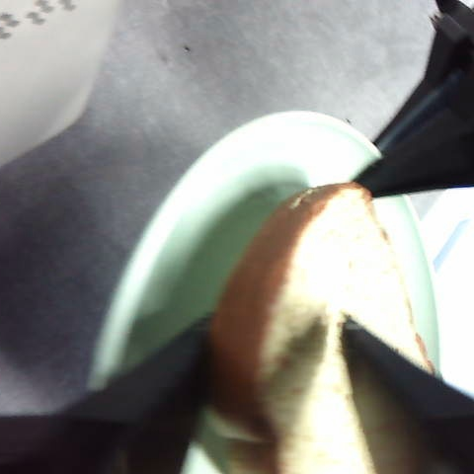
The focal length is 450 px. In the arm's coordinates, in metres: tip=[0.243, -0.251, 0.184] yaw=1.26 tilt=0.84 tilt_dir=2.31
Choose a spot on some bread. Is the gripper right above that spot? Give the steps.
Bread: at (319, 276)
Going straight down, the gripper lands at: (276, 328)
Error right in the picture: about 0.002 m
Error up in the picture: about 0.010 m
Picture right, in the arm's axes = (cos(yaw), sin(yaw)) = (cos(1.26), sin(1.26)) = (0.306, 0.952)
Picture up, in the arm's axes = (-sin(yaw), cos(yaw)) = (-0.952, 0.306)
Move = error right * picture right + error up * picture up = 0.002 * (0.306, 0.952) + 0.010 * (-0.952, 0.306) = (-0.009, 0.005) m
New position = tip + move = (0.243, -0.251) + (-0.009, 0.005) = (0.234, -0.246) m
Distance to move = sqrt((-0.009)^2 + 0.005^2) = 0.010 m
Lined up (within 0.02 m)? 0.010 < 0.02, so yes
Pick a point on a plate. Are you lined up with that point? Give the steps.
Plate: at (200, 217)
Going straight down, the gripper lands at: (276, 328)
Error right in the picture: about -0.022 m
Error up in the picture: about 0.035 m
Picture right, in the arm's axes = (cos(yaw), sin(yaw)) = (cos(1.26), sin(1.26)) = (0.306, 0.952)
Picture up, in the arm's axes = (-sin(yaw), cos(yaw)) = (-0.952, 0.306)
Move = error right * picture right + error up * picture up = -0.022 * (0.306, 0.952) + 0.035 * (-0.952, 0.306) = (-0.040, -0.010) m
New position = tip + move = (0.243, -0.251) + (-0.040, -0.010) = (0.203, -0.261) m
Distance to move = sqrt((-0.040)^2 + (-0.010)^2) = 0.041 m
Lined up (within 0.02 m)? 0.041 >= 0.02, so no
